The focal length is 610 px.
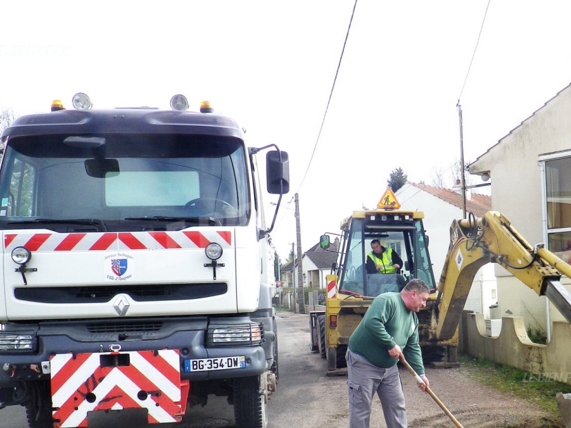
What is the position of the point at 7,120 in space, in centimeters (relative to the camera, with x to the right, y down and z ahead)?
(-1032, -347, 2271)

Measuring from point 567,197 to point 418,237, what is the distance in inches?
106

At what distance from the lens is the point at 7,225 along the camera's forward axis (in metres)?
5.02

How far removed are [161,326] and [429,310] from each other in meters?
6.22

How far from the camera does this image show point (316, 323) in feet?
42.1

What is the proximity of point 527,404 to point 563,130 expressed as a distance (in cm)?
603

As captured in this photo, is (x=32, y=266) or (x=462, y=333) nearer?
(x=32, y=266)

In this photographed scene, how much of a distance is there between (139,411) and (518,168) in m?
8.64

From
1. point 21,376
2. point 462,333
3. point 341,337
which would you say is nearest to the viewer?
point 21,376

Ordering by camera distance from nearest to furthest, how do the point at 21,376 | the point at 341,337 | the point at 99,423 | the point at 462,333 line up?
the point at 21,376, the point at 99,423, the point at 341,337, the point at 462,333

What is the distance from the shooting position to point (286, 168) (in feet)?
19.0

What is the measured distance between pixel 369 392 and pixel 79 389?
95.1 inches

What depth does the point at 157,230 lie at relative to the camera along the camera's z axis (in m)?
5.06

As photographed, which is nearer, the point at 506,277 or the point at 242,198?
the point at 242,198

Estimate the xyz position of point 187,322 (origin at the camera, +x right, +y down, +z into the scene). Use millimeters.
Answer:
(-818, 908, 5081)

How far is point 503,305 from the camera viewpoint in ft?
40.5

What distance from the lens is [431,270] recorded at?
10.9 meters

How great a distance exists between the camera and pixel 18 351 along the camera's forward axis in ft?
16.0

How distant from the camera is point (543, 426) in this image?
616 centimetres

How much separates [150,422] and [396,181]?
139 ft

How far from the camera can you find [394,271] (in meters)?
10.5

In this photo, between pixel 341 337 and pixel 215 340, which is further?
pixel 341 337

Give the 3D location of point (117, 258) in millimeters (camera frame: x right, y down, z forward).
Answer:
(-1364, 362, 4961)
